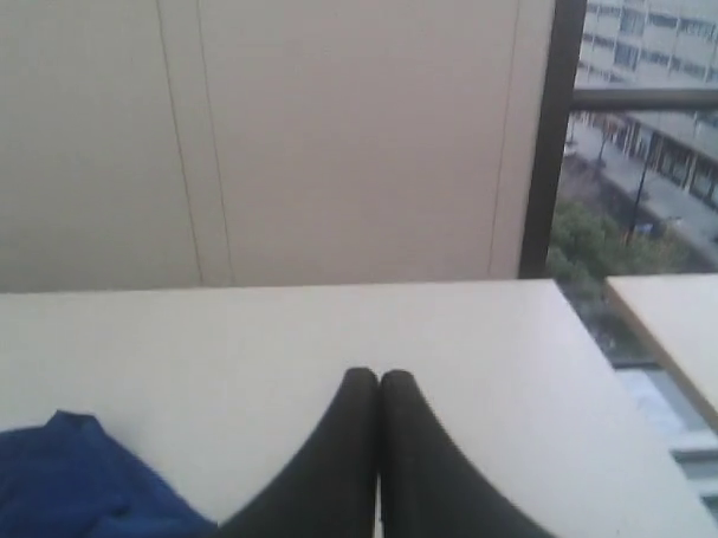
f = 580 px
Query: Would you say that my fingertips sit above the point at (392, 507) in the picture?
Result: Yes.
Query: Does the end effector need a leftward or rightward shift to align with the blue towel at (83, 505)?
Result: Looks like left.
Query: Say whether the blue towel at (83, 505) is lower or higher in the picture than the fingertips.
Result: In the picture, the blue towel at (83, 505) appears lower than the fingertips.
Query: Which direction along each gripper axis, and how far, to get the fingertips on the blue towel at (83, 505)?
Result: Shift 0.217 m to the left, 0.254 m down and 0.250 m forward.
